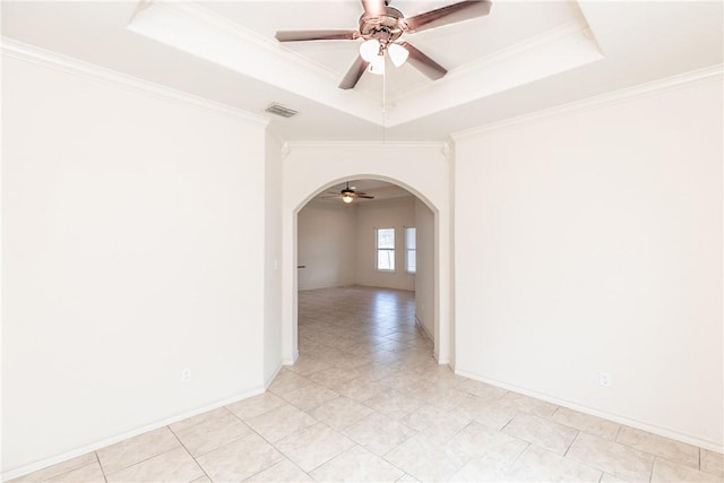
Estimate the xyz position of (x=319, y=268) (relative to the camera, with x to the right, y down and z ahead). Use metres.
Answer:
(-1.38, 0.88, 10.66)

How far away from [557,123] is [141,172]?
3546 mm

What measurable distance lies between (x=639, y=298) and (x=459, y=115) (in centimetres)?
214

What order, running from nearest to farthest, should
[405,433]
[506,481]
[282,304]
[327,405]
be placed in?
1. [506,481]
2. [405,433]
3. [327,405]
4. [282,304]

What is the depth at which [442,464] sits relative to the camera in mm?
2199

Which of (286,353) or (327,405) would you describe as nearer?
(327,405)

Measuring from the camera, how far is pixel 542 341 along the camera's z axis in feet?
10.2

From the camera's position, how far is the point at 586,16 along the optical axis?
6.01ft

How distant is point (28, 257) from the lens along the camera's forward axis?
2086mm

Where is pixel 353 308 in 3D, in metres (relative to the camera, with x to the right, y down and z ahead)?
(-0.19, 1.52, 7.49)

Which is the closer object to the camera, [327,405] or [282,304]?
[327,405]

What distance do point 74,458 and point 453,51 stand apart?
13.0 ft

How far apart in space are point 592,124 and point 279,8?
2.64m

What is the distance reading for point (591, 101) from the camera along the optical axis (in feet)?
9.06

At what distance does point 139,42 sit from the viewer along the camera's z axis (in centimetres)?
202

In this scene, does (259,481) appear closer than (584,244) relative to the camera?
Yes

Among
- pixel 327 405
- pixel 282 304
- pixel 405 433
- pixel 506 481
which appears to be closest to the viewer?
pixel 506 481

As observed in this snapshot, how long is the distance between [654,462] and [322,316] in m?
5.27

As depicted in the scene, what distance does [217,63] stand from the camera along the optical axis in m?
2.27

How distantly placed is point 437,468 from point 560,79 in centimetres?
289

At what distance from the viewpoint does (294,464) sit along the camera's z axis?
7.21ft

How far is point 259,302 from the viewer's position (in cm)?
322

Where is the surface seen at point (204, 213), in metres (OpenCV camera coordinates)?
(-1.37, -0.25, 2.85)
